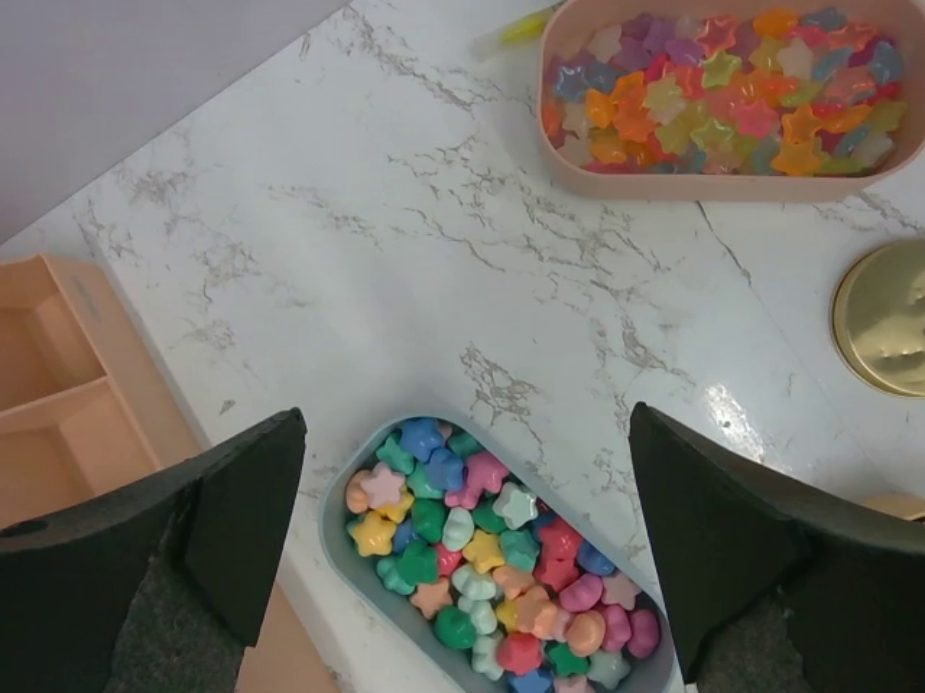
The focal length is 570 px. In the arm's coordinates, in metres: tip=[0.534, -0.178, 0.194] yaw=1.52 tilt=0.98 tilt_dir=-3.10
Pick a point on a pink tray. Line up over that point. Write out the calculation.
Pink tray: pixel (737, 188)
Where the gripper would land: (509, 408)
Gap right in the image ≈ 0.121 m
Gap up in the image ≈ 0.113 m
Image right, in the arm's axes = (cos(yaw), sin(yaw)) = (cos(1.52), sin(1.52)) = (0.051, 0.999)
Image up, in the arm's axes = (-sin(yaw), cos(yaw)) = (-0.999, 0.051)
Move = gap right · image right + gap up · image up = 0.121 · (0.051, 0.999) + 0.113 · (-0.999, 0.051) = (-0.107, 0.127) m
Goal = tip + move = (0.534, -0.178) + (-0.107, 0.127) = (0.427, -0.051) m
Length of the move = √((-0.107)² + 0.127²) = 0.166 m
Lined up before moving (within 0.02 m)? 0.166 ≥ 0.02, so no
